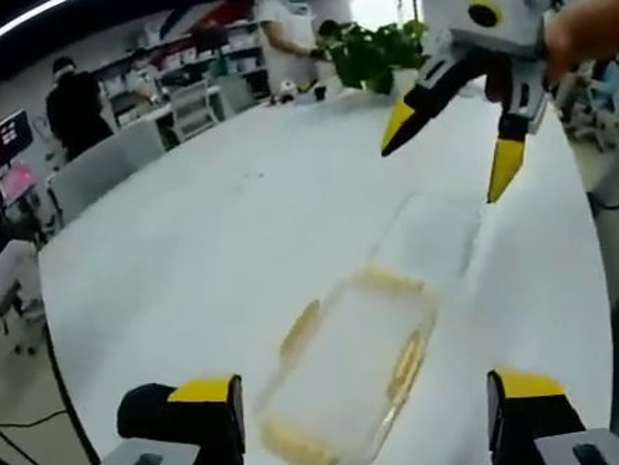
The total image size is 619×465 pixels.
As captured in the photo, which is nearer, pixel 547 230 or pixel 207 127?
pixel 547 230

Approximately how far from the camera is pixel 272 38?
1.437m

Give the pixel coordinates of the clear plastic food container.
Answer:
(346, 371)

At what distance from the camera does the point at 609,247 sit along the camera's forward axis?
0.267 metres

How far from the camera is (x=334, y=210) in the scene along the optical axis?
1.411 ft

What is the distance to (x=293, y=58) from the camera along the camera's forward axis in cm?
147.7

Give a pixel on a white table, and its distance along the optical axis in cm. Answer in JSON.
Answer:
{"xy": [192, 265], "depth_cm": 40.2}

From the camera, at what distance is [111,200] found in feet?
2.448

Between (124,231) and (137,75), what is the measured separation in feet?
13.159

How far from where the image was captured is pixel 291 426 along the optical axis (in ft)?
0.663

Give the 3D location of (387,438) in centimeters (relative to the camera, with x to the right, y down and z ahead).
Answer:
(5.0, 15.3, 17.7)

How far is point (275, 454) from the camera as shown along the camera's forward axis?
0.185 meters

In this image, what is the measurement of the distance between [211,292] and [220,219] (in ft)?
0.548

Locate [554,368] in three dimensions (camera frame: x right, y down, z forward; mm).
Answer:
(201, 118, 168)

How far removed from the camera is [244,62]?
4.614 meters

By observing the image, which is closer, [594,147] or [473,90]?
[473,90]

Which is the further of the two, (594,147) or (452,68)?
(594,147)

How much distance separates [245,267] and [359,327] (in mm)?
174

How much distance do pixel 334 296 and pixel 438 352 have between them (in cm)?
12.0
